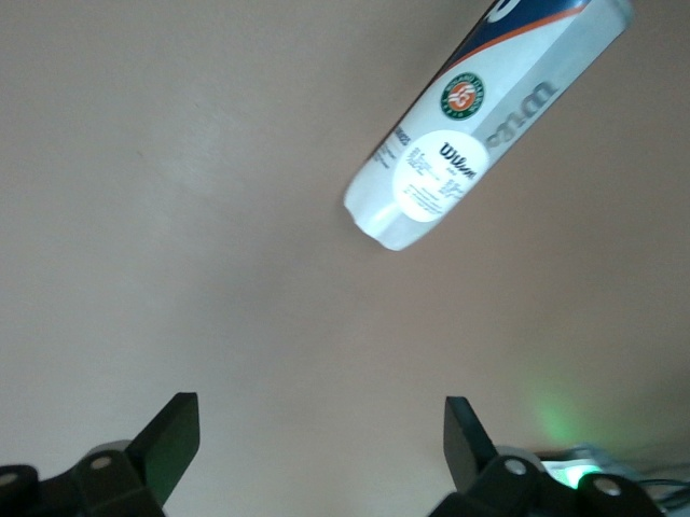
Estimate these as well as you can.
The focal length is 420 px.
For the log: distance between pixel <92, 323> and pixel <493, 64> (inches)?

18.6 in

I need the actual distance from pixel <454, 303> to pixel <69, 355>, not the on-screen one. [inches]

17.8 in

10 in — is pixel <185, 382> closer than that to the camera?

No

Please tell me the depth of pixel <69, 355> as seen from the camera. [inches]

19.4 in

What's the range from the camera to pixel <219, 331> (inches)?

18.4 in

Which is at less depth: pixel <454, 303> or pixel <87, 488>?

Pixel <87, 488>

Estimate depth: pixel <92, 323>. [inches]

18.3 in

How far back from the lens is pixel <493, 64> (inches)?

10.2 in

